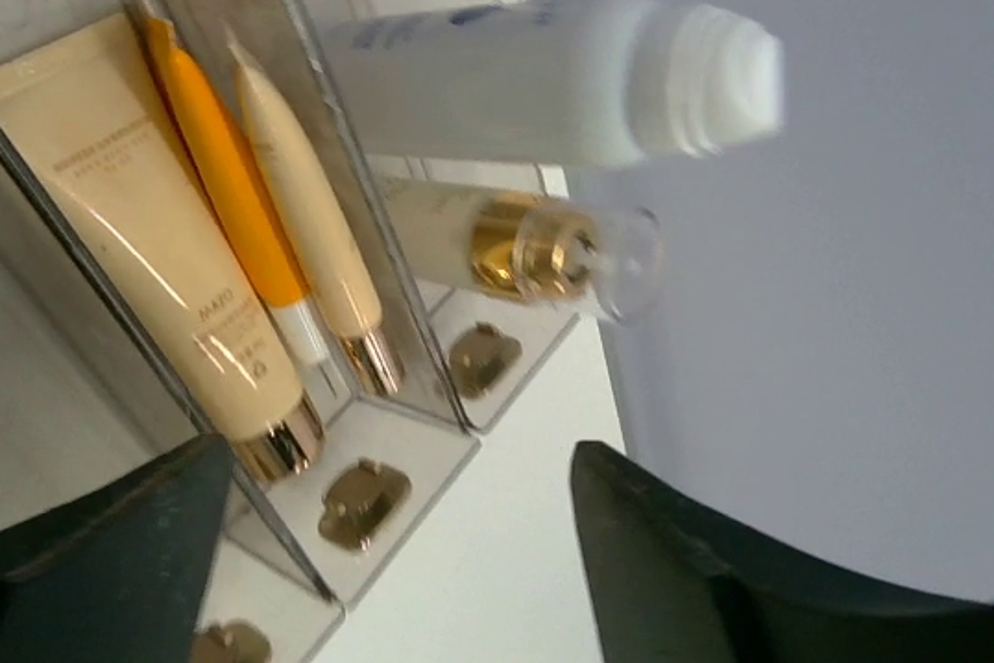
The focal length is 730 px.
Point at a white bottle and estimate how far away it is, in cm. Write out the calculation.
Pixel: (621, 80)
Opposite edges: (549, 0), (561, 162)
Size in pixels = √((561 − 549)² + (162 − 0)²) = 162 px
Real size ≈ 4.0 cm
Depth = focal length × real size / size in pixels = 730 × 4.0 / 162 = 18.0 cm
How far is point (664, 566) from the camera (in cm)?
9.2
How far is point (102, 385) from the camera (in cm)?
22.2
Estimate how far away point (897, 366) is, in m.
0.39
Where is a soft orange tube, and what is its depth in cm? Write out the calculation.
Pixel: (222, 154)
Opposite edges: (165, 21), (312, 364)
Size in pixels = √((312 − 165)² + (364 − 21)²) = 373 px
Real size ≈ 11.1 cm
Depth = focal length × real size / size in pixels = 730 × 11.1 / 373 = 21.7 cm
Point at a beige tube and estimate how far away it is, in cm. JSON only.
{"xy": [78, 108], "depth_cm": 19.1}
